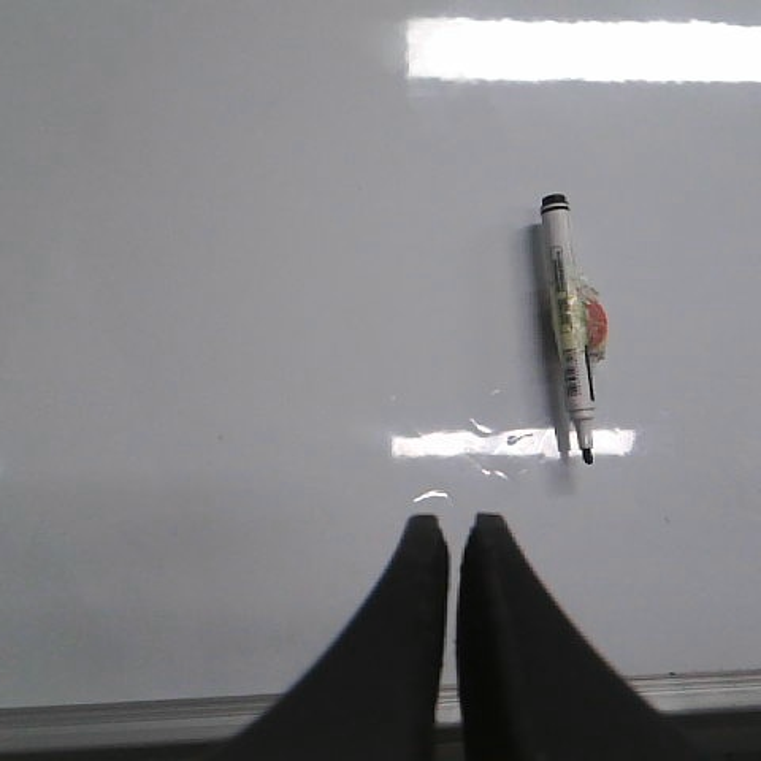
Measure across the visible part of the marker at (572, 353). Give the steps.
Actual span ≈ 13.6 cm
Edge pixels: (555, 196), (585, 462)
Span in pixels = sqrt((585 - 555)^2 + (462 - 196)^2) = 268 px
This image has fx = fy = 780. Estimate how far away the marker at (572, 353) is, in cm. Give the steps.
Depth = focal length * actual span / span in pixels = 780 * 13.6 / 268 = 39.6 cm
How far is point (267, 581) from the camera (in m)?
0.369
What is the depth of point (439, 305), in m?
0.403
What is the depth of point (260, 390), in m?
0.383
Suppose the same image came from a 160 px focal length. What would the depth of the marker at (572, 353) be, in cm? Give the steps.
Depth = focal length * actual span / span in pixels = 160 * 13.6 / 268 = 8.1 cm
